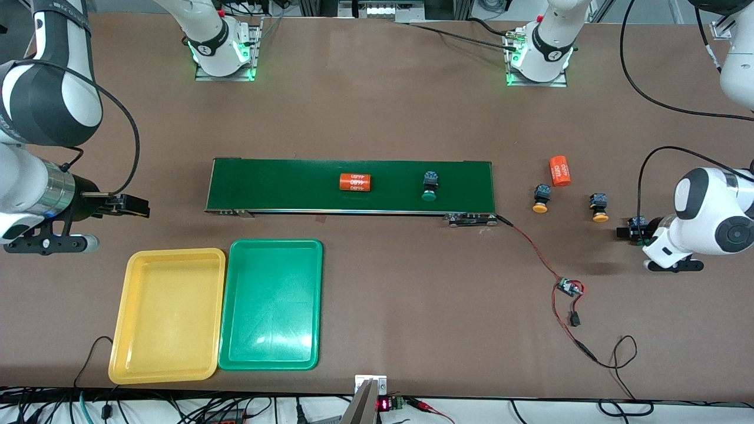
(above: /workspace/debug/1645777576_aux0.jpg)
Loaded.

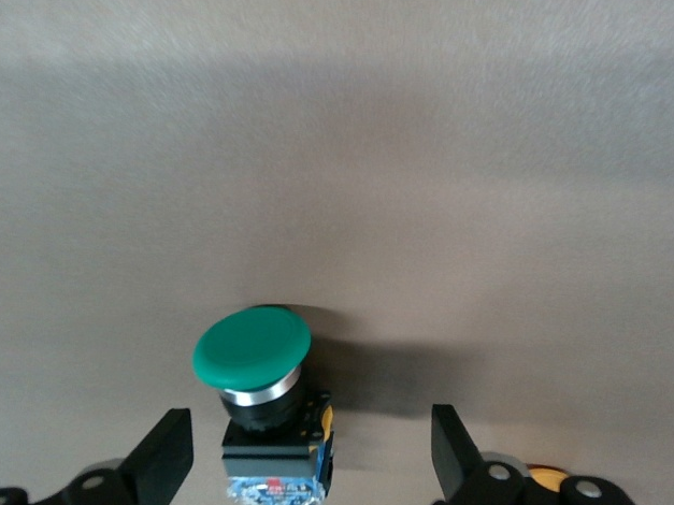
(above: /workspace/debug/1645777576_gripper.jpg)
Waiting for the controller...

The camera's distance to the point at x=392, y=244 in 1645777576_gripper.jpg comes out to 13.6 centimeters.
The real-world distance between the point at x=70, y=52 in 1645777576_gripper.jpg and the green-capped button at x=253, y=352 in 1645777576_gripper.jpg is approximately 10.7 centimeters.
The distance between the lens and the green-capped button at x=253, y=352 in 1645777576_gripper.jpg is 13.3 centimeters.
